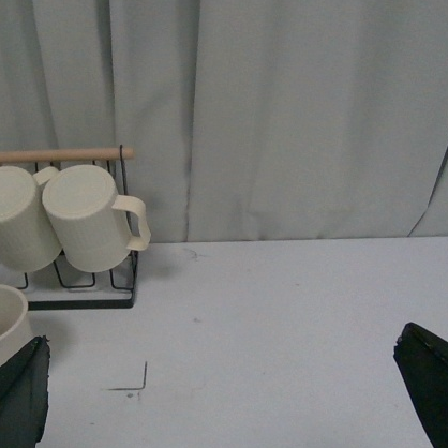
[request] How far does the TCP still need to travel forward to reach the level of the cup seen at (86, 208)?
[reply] 29.8 centimeters forward.
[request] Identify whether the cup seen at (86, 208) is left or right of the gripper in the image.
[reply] It's left for the cup seen at (86, 208).
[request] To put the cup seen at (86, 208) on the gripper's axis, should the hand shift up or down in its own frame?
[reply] You'd move down.
